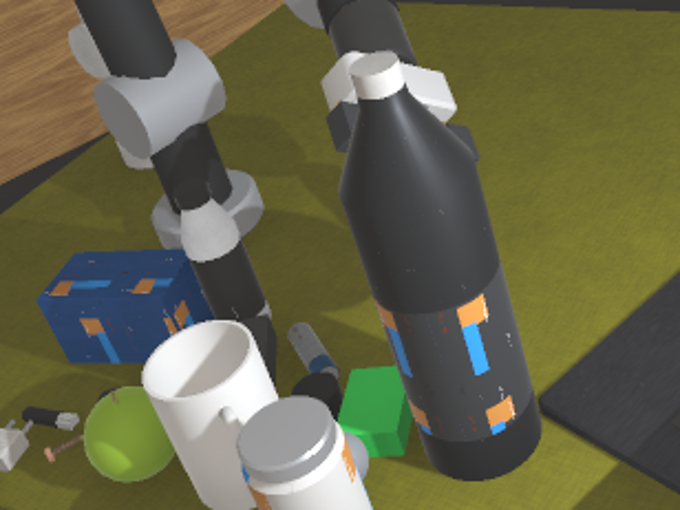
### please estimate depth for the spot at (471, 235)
The depth is 0.662 m.

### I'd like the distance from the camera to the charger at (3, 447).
Around 0.923 m.

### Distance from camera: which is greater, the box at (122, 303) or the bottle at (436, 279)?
That's the box.

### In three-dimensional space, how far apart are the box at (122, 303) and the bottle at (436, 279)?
Estimated: 0.373 m.

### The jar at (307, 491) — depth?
The camera is 0.679 m from the jar at (307, 491).

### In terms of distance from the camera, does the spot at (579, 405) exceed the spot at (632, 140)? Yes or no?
No.

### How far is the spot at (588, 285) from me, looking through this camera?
It's about 0.897 m away.

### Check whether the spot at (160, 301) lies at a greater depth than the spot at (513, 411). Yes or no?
Yes.

